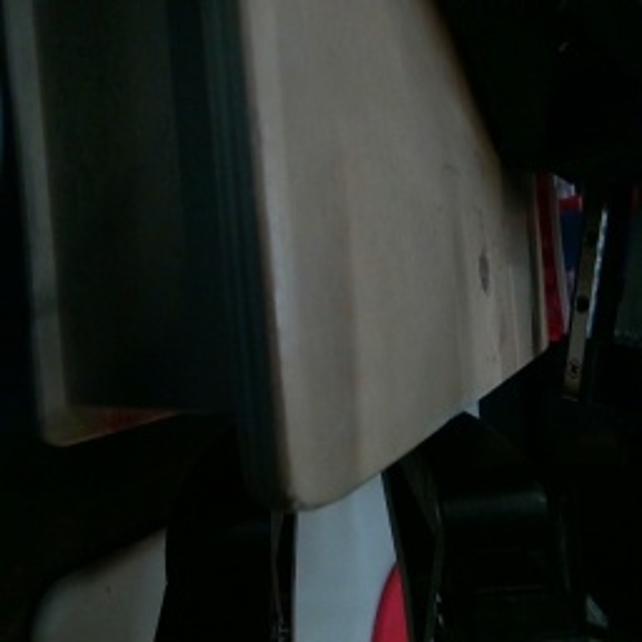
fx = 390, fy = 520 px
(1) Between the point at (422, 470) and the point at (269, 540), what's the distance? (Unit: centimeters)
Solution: 3.6
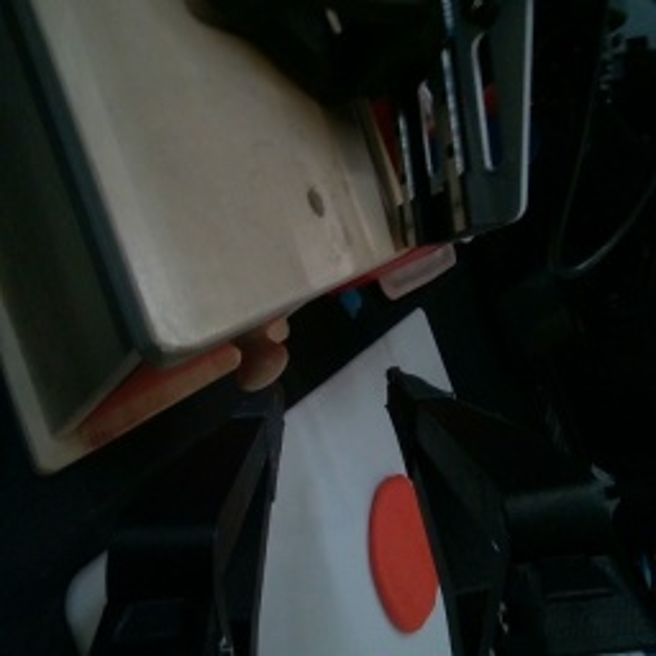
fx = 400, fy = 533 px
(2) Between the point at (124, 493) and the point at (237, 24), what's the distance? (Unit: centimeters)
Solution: 14.6
